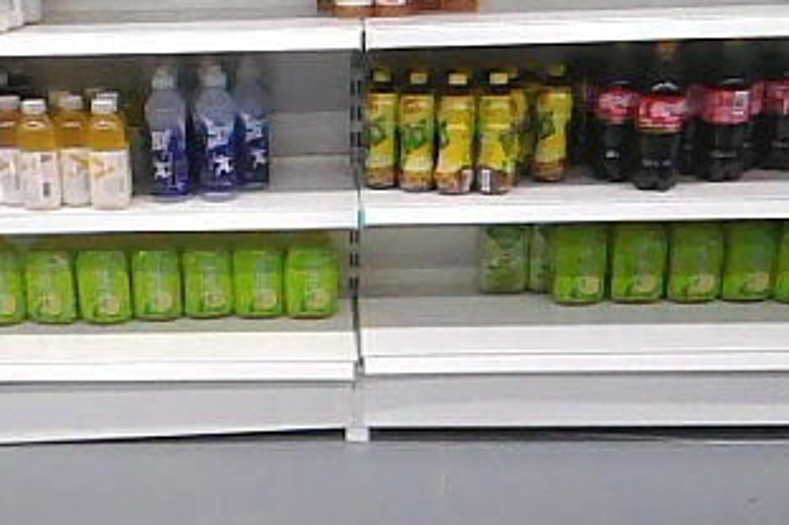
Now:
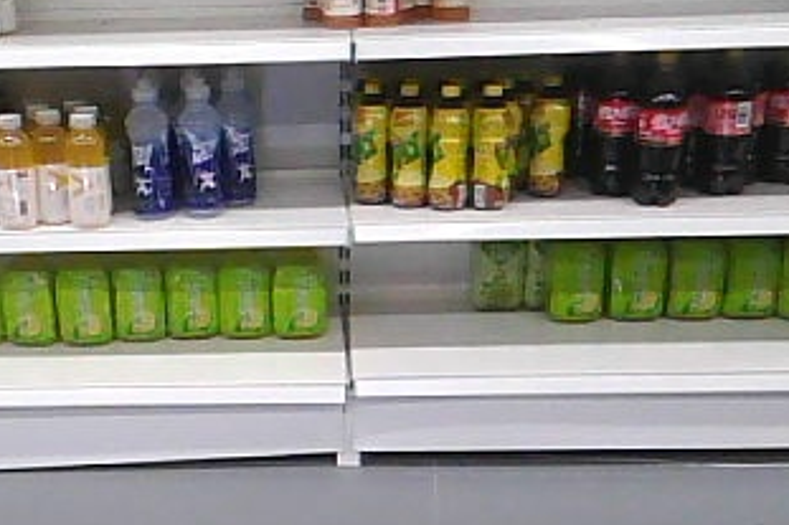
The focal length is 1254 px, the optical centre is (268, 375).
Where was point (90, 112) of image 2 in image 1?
[111, 99]
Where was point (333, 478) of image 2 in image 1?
[343, 452]
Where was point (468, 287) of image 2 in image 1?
[474, 270]
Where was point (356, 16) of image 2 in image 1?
[367, 6]
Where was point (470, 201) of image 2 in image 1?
[476, 186]
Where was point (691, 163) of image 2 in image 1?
[689, 150]
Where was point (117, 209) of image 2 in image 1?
[136, 191]
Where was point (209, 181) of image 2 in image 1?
[224, 165]
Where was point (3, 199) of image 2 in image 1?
[27, 181]
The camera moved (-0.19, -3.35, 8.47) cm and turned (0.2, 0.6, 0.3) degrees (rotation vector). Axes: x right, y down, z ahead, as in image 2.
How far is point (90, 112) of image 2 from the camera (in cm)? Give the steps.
Match in image 1: (111, 99)
Lens distortion: small
With the camera's turn undone = (111, 99) rotated by (-0.2, -0.6, -0.3) degrees = (96, 104)
Disparity in y = 104 - 112 = -8 px, too small to triangulate
Depth ≈ 202.4 cm
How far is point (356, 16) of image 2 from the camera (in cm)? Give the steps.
Match in image 1: (367, 6)
Lens distortion: small
With the camera's turn undone = (367, 6) rotated by (-0.2, -0.6, -0.3) degrees = (352, 11)
Disparity in y = 11 - 16 = -5 px, too small to triangulate
Depth ≈ 192.8 cm
